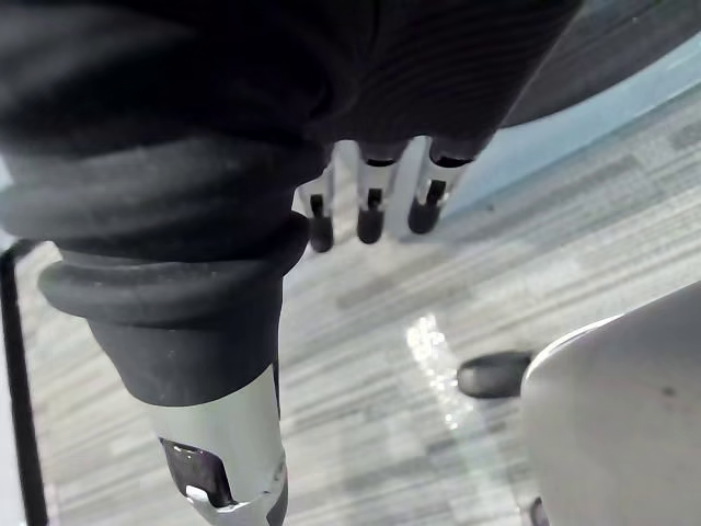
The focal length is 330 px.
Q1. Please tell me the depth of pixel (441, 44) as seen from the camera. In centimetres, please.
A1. 4.9

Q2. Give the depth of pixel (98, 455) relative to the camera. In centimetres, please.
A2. 83.9

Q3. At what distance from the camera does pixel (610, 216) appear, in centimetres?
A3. 49.1

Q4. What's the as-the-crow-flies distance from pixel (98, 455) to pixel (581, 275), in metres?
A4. 1.128

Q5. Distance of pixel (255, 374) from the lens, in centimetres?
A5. 7.0

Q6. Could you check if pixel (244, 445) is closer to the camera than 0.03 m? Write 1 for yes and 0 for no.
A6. 0

